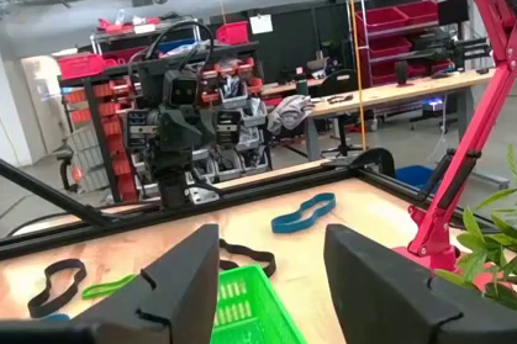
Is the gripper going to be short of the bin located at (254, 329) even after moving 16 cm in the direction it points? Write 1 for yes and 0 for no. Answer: 1
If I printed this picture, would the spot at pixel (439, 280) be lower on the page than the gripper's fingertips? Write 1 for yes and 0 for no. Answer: 1
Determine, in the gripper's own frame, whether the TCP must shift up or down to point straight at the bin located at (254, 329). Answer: down
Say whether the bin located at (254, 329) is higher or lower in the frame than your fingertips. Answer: lower
